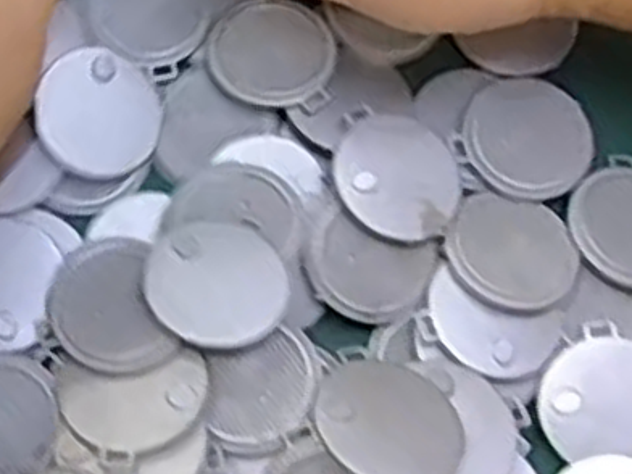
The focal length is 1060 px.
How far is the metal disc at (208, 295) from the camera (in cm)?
30.4
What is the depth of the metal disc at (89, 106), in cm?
33.1
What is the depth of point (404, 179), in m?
0.323
